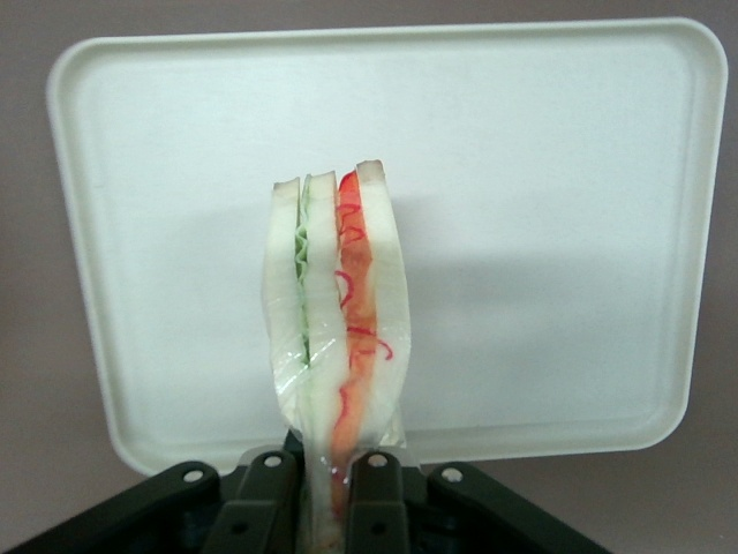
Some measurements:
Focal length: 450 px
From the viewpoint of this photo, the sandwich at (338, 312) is 13.8 centimetres away.
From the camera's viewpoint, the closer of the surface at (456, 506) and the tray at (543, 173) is the surface at (456, 506).
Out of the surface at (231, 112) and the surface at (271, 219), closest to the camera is the surface at (271, 219).
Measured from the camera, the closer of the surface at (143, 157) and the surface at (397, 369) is the surface at (397, 369).
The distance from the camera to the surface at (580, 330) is 29.2 centimetres.
